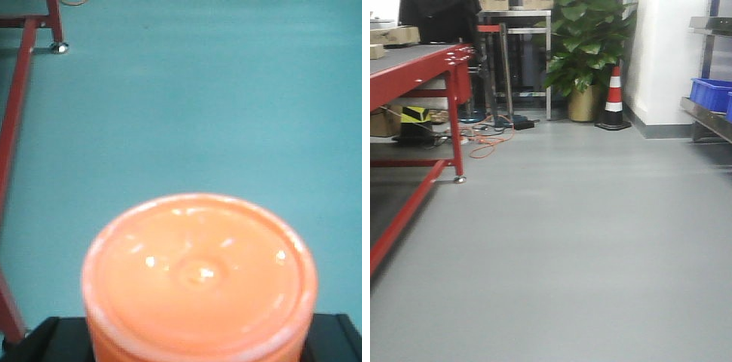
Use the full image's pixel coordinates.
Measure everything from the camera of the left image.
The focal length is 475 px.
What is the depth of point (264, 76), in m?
2.013
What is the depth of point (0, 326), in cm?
107.8
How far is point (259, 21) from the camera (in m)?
2.309
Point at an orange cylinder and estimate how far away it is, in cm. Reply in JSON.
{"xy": [199, 319], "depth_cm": 10.0}
